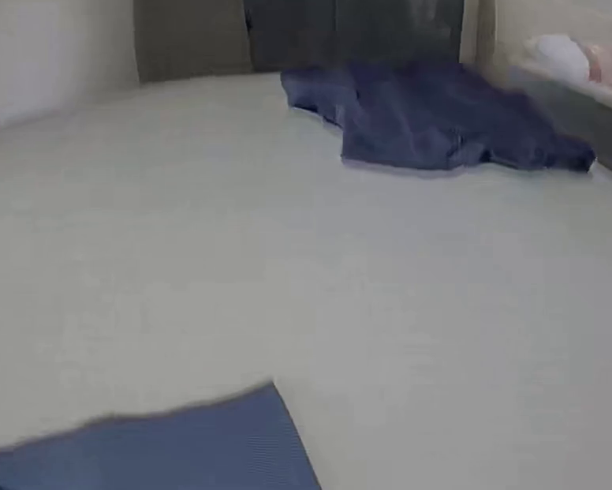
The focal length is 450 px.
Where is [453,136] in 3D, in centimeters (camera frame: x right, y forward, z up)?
(15.3, 46.1, 12.0)

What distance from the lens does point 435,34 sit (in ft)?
8.027

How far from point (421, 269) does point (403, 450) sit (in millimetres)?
134

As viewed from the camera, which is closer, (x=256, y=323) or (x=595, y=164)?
(x=256, y=323)

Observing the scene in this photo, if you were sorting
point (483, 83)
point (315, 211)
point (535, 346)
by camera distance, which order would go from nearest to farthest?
point (535, 346) < point (315, 211) < point (483, 83)

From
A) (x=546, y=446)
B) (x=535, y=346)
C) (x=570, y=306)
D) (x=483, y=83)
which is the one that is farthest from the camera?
(x=483, y=83)

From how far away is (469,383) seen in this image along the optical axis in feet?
0.626

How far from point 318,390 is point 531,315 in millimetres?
139

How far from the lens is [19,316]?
0.757 ft

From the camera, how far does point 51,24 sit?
1.980m

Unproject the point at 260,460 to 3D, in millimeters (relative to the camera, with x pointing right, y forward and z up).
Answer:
(-16, 149, -78)

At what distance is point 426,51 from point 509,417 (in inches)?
106.23

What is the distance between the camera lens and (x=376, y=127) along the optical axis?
471 millimetres

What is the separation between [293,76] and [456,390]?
684 millimetres

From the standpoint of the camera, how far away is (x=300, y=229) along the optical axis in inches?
12.29

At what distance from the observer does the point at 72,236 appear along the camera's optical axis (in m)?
0.315

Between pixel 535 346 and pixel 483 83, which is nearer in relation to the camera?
pixel 535 346

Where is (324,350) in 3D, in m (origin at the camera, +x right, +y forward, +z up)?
(0.009, 0.207, -0.049)

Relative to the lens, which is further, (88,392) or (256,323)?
(256,323)

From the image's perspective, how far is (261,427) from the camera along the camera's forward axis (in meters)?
0.162

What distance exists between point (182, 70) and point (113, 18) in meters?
1.013

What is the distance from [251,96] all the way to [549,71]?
1.871 m

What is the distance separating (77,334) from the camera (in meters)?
0.216
